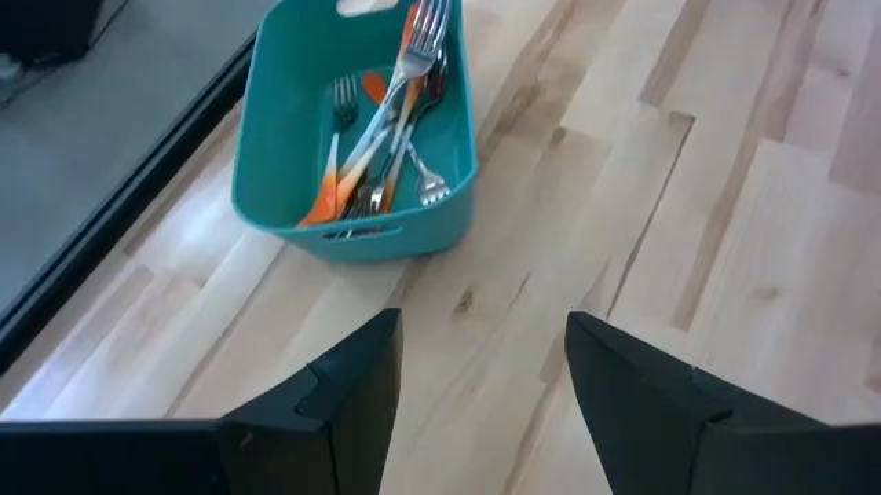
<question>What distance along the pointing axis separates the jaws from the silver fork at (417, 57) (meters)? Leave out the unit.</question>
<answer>0.254</answer>
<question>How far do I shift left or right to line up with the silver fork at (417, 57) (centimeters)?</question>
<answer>left 3.0</answer>
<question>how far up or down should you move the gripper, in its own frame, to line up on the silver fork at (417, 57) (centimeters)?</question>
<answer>up 7.8</answer>
